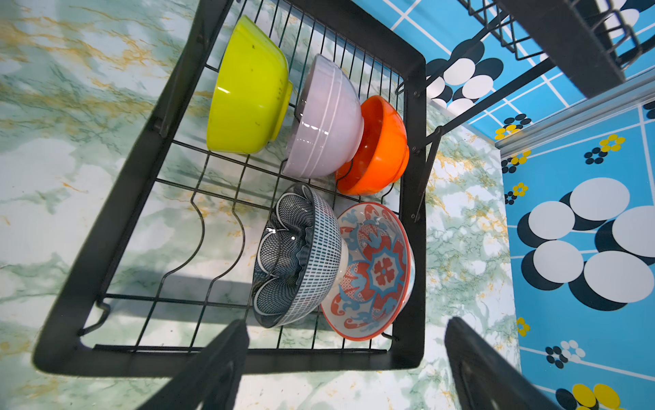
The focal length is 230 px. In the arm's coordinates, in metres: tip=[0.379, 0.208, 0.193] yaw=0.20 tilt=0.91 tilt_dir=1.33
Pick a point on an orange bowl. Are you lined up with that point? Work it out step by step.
Orange bowl: pixel (376, 167)
Where the gripper would land if it went straight down: (286, 312)
Error right in the picture ≈ 0.078 m
Error up in the picture ≈ 0.122 m
Picture right, in the arm's axes = (cos(yaw), sin(yaw)) = (cos(0.20), sin(0.20)) = (0.980, 0.199)
Picture up, in the arm's axes = (-sin(yaw), cos(yaw)) = (-0.199, 0.980)
Move = error right × picture right + error up × picture up = 0.078 × (0.980, 0.199) + 0.122 × (-0.199, 0.980) = (0.052, 0.135) m
New position = tip + move = (0.379, 0.208) + (0.052, 0.135) = (0.431, 0.343) m
Distance to move = √(0.052² + 0.135²) = 0.145 m
Lined up (within 0.02 m)? 0.145 ≥ 0.02, so no
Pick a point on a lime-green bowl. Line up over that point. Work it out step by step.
Lime-green bowl: pixel (253, 90)
Where the gripper would land if it went straight down: (286, 312)
Error right in the picture ≈ -0.044 m
Error up in the picture ≈ 0.151 m
Picture right, in the arm's axes = (cos(yaw), sin(yaw)) = (cos(0.20), sin(0.20)) = (0.980, 0.199)
Picture up, in the arm's axes = (-sin(yaw), cos(yaw)) = (-0.199, 0.980)
Move = error right × picture right + error up × picture up = -0.044 × (0.980, 0.199) + 0.151 × (-0.199, 0.980) = (-0.073, 0.139) m
New position = tip + move = (0.379, 0.208) + (-0.073, 0.139) = (0.306, 0.347) m
Distance to move = √((-0.073)² + 0.139²) = 0.157 m
Lined up before the move (within 0.02 m)? 0.157 ≥ 0.02, so no
